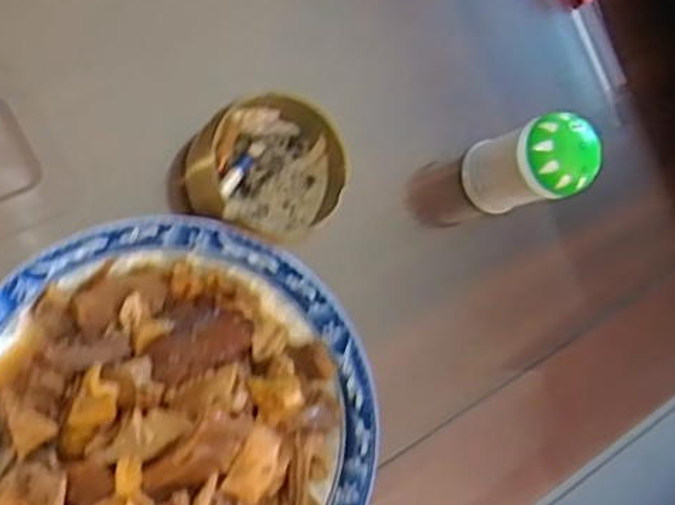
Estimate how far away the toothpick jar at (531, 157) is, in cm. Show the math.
Opposite edges: (463, 191), (600, 137)
Actual size ≈ 8.9 cm
Apparent size = √((600 - 463)² + (191 - 137)²) = 147 px
Focal length ≈ 810 px
Distance from the camera = focal length × actual size / apparent size = 810 × 8.9 / 147 = 49.0 cm
